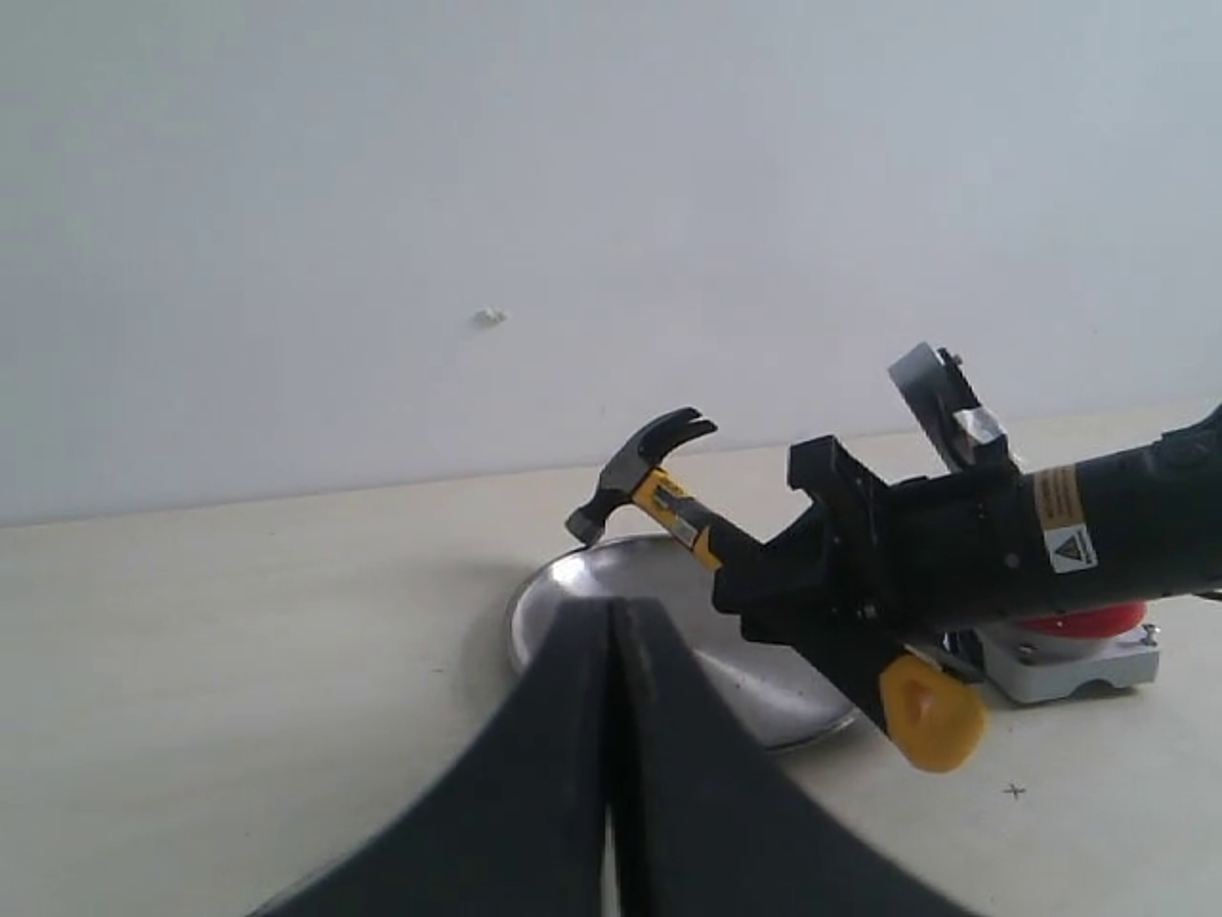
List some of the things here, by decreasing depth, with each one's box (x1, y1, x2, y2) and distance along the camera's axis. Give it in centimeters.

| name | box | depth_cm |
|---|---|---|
| round metal pan | [508, 535, 857, 751] | 47.7 |
| red and silver object | [976, 602, 1161, 703] | 47.1 |

